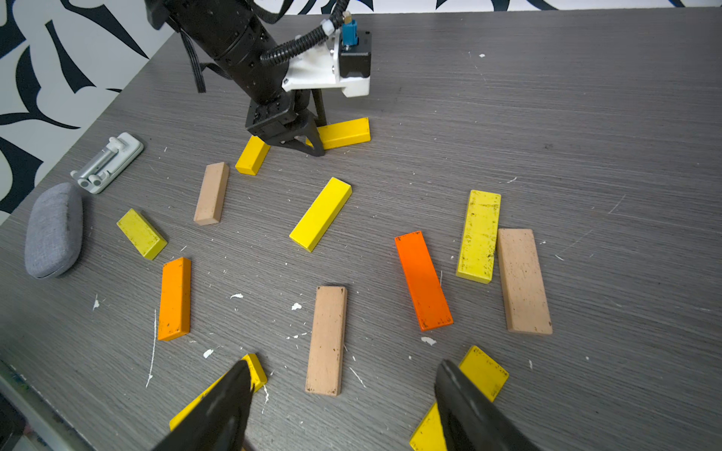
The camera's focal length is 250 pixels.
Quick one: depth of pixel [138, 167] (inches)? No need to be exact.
About 18 inches.
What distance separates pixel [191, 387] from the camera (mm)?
About 263 millimeters.
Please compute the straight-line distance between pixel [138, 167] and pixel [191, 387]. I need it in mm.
About 374 millimeters.
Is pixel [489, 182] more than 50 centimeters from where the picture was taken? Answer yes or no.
No.
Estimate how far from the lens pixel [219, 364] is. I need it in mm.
About 266 millimeters.
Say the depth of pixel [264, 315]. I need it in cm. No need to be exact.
About 28 centimeters.
